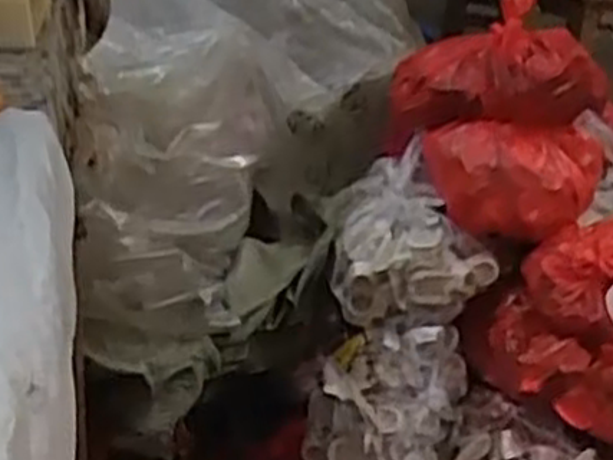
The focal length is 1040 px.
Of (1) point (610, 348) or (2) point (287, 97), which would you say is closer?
(1) point (610, 348)

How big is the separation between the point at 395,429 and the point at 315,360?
7.71 inches

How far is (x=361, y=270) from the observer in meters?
1.28

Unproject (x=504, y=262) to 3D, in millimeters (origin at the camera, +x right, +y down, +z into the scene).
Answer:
(255, 42, 1340)

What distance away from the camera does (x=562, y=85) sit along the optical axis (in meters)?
1.34

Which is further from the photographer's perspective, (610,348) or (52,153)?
(610,348)

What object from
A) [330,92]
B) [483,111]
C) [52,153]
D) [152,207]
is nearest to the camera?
[52,153]

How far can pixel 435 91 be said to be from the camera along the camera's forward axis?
1363 millimetres

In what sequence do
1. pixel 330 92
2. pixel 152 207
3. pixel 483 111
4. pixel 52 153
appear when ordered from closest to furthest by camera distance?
pixel 52 153 < pixel 152 207 < pixel 483 111 < pixel 330 92

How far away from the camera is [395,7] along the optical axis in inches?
63.92

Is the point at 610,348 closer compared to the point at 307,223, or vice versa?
the point at 610,348

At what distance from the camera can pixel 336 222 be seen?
1388 mm

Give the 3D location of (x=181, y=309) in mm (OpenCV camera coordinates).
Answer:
(-141, 90, 1190)

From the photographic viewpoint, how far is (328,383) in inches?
49.57

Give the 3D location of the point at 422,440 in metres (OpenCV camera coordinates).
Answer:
(0.139, 0.252, 1.255)

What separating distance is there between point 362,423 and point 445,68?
0.48 metres

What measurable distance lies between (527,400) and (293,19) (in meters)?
0.67

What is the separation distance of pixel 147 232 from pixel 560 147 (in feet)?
1.77

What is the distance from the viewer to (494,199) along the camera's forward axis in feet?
4.20

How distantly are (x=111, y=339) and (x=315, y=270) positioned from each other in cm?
29.7

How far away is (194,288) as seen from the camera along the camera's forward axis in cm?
125.4

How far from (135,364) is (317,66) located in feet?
1.83

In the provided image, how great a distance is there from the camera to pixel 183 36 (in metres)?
1.24
